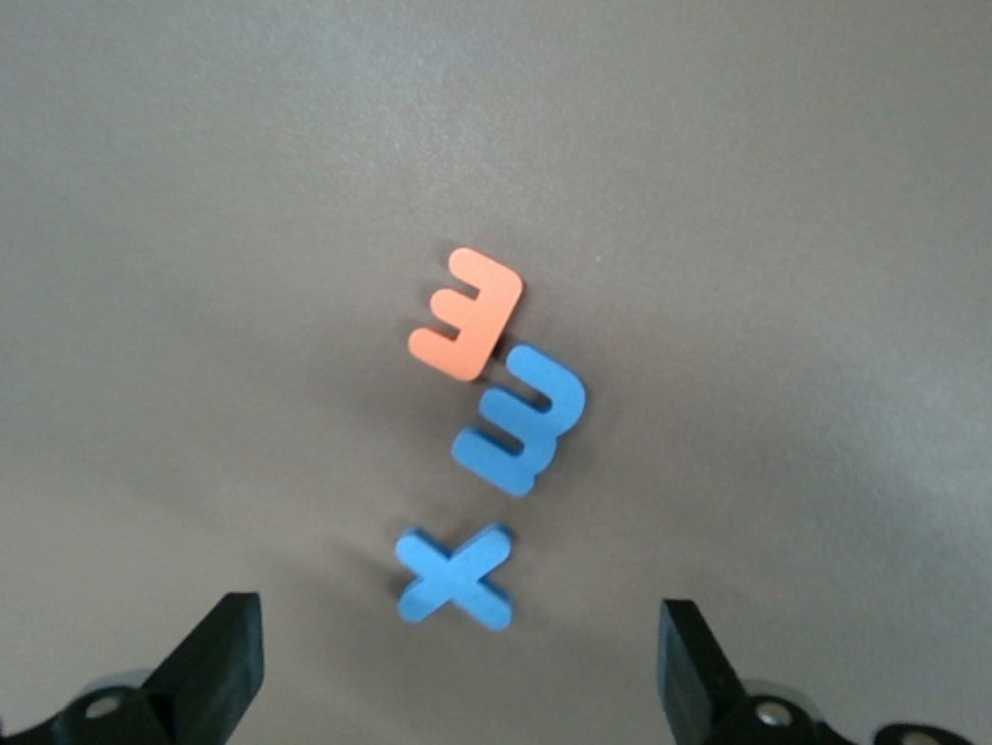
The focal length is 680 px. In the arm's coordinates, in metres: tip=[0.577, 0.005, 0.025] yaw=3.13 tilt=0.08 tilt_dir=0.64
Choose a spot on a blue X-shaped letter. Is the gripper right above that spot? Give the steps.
Blue X-shaped letter: pixel (454, 576)
Going straight down, the gripper lands at: (473, 584)
Gap right in the picture ≈ -0.005 m
Gap up in the picture ≈ 0.002 m
Picture right, in the arm's axes = (cos(yaw), sin(yaw)) = (cos(3.13), sin(3.13)) = (-1.000, 0.012)
Picture up, in the arm's axes = (-sin(yaw), cos(yaw)) = (-0.012, -1.000)
Move = gap right × picture right + gap up × picture up = -0.005 × (-1.000, 0.012) + 0.002 × (-0.012, -1.000) = (0.005, -0.002) m
Target = tip + move = (0.577, 0.005) + (0.005, -0.002) = (0.582, 0.003) m
Distance to move = √(0.005² + (-0.002)²) = 0.005 m
Lined up (within 0.02 m)? 0.005 < 0.02, so yes
